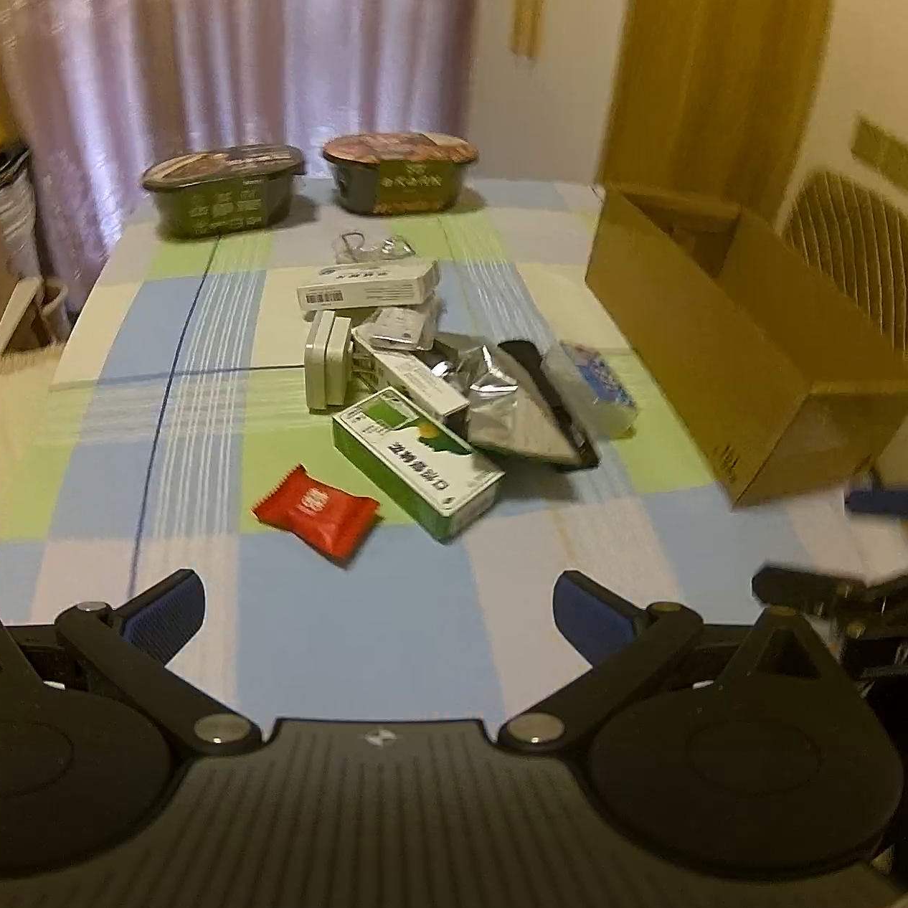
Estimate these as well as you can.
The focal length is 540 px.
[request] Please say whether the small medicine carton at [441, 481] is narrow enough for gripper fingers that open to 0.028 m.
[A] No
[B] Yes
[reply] A
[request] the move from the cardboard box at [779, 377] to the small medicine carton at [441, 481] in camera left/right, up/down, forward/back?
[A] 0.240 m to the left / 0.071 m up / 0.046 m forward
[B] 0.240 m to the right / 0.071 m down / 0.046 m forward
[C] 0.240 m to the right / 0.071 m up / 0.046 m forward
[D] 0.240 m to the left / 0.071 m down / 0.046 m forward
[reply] D
